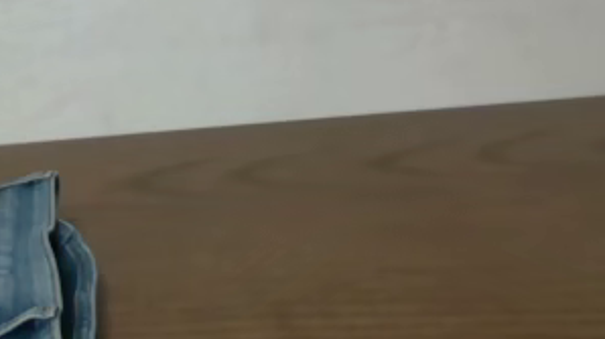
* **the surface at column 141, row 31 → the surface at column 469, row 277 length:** 0.332 metres
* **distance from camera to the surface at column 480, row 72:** 0.623 metres
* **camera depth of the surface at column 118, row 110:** 0.580 metres
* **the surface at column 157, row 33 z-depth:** 0.557 metres
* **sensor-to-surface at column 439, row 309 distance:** 0.384 metres
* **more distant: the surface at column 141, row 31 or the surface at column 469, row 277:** the surface at column 141, row 31
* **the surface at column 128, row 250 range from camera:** 0.433 metres
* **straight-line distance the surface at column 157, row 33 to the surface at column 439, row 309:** 0.330 metres
